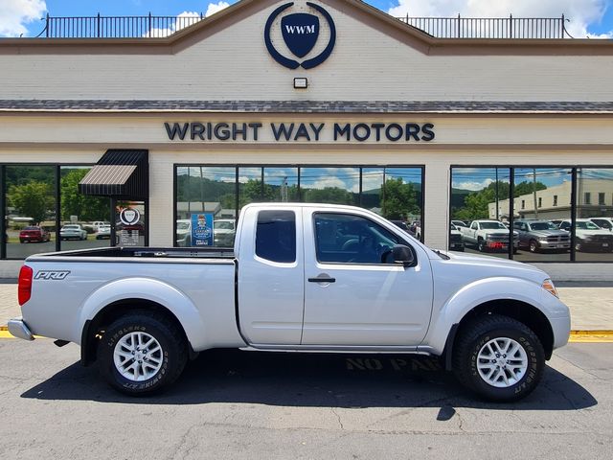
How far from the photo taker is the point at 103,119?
11242 mm

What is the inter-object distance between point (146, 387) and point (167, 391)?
0.87 feet

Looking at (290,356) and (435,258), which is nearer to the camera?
(435,258)

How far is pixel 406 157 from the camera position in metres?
11.4

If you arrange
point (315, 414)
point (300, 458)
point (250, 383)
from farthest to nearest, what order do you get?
point (250, 383), point (315, 414), point (300, 458)

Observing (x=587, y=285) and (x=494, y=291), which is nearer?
(x=494, y=291)

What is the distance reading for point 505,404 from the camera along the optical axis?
14.0 ft

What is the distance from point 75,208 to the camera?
1171 centimetres

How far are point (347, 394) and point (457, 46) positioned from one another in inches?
414

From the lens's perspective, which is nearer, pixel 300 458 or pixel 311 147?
pixel 300 458

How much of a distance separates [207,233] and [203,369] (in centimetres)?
674

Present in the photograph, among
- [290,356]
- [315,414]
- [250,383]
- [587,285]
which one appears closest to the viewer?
[315,414]

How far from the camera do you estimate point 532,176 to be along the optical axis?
37.9ft

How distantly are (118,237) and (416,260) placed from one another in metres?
9.29

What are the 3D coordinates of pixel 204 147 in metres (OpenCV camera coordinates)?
(-2.60, -2.11, 11.40)

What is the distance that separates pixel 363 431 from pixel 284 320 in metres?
1.22

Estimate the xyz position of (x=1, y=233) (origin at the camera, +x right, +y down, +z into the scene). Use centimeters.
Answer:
(-799, 9, 1170)

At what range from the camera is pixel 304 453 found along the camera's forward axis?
11.0 ft

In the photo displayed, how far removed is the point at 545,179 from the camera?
455 inches

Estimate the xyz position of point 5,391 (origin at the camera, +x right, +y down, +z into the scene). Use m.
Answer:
(-3.05, 1.64, 4.53)

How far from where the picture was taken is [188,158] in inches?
453

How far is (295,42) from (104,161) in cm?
576

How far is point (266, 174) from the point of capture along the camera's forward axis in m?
11.6
